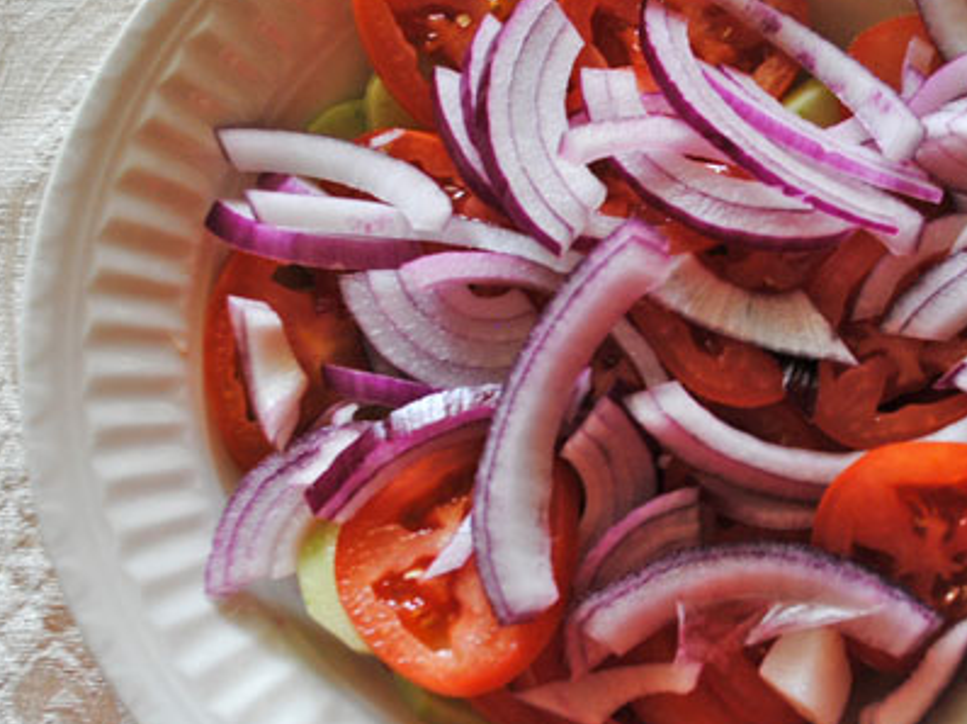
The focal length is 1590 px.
Q: The red tomato slice at column 453, row 601 — how wide is it in reality (cm)?
A: 5.0 cm.
Q: If you measured the sliced red onion at column 543, row 416 with a tape, what would you get along its longest side (cm)?
A: 8.4 cm.
Q: Distance of the sliced red onion at column 543, row 416 from the lens (cm)?
A: 32.2 cm.
